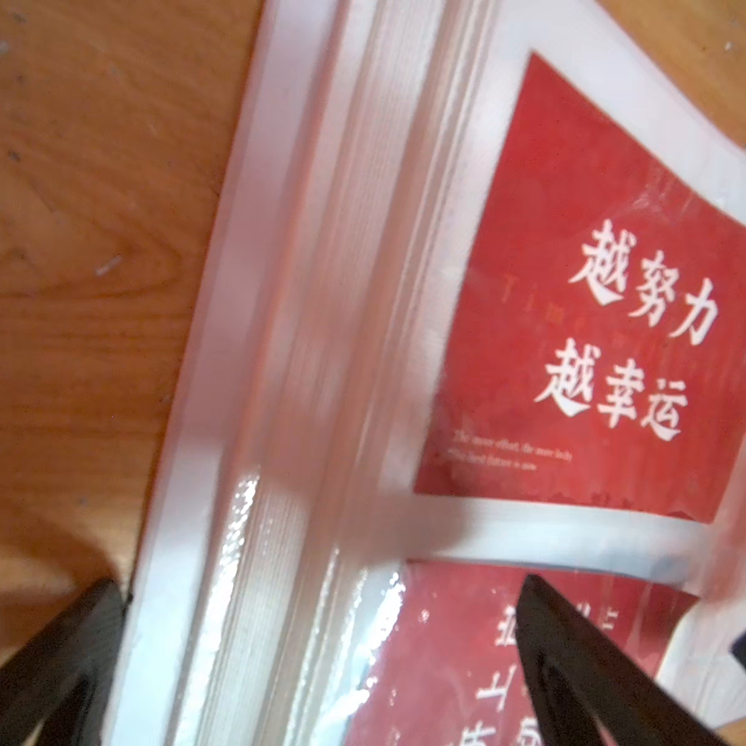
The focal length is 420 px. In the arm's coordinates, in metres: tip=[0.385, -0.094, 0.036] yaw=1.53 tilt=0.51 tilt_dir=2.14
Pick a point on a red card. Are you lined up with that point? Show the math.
Red card: pixel (652, 273)
Spot straight below the gripper: (290, 567)
Offset right in the picture ≈ 0.112 m
Offset up in the picture ≈ 0.070 m
Picture right, in the arm's axes = (cos(yaw), sin(yaw)) = (cos(1.53), sin(1.53)) = (0.041, 0.999)
Picture up, in the arm's axes = (-sin(yaw), cos(yaw)) = (-0.999, 0.041)
Move = offset right × picture right + offset up × picture up = 0.112 × (0.041, 0.999) + 0.070 × (-0.999, 0.041) = (-0.065, 0.115) m
Goal = tip + move = (0.385, -0.094) + (-0.065, 0.115) = (0.320, 0.021) m
Distance to move = √((-0.065)² + 0.115²) = 0.132 m
Lined up (within 0.02 m)? 0.132 ≥ 0.02, so no
